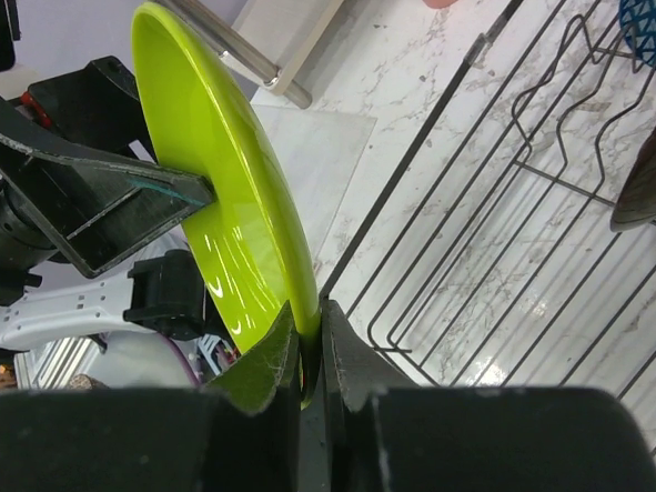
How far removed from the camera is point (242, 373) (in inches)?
3.32

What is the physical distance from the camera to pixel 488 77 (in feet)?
1.433

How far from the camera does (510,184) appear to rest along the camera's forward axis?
391 millimetres

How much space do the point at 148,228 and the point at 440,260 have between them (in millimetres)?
280

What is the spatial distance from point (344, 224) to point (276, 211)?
39.9 cm

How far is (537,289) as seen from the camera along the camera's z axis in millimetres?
353

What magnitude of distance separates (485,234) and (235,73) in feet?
1.694

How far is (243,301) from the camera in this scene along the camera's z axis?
0.208 m

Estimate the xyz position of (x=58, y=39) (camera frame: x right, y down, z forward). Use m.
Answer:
(-0.353, -0.270, 0.556)

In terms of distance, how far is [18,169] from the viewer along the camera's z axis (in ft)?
0.656

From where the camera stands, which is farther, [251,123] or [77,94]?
[77,94]

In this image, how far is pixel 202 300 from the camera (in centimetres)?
45.9

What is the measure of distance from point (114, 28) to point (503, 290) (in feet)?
1.962

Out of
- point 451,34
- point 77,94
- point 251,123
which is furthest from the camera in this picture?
point 451,34

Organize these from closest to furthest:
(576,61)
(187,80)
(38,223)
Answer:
1. (187,80)
2. (38,223)
3. (576,61)

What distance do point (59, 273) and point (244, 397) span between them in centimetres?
77.2

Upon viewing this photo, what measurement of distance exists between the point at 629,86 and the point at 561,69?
0.060 meters

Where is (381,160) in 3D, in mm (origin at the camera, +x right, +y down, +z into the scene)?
(60, -96, 491)

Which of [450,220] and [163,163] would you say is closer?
[163,163]

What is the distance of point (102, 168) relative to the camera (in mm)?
197

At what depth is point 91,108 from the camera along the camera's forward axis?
9.81 inches

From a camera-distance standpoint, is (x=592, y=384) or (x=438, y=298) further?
(x=438, y=298)

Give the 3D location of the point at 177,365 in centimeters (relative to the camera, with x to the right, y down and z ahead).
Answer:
(-21.7, 17.2, 61.7)
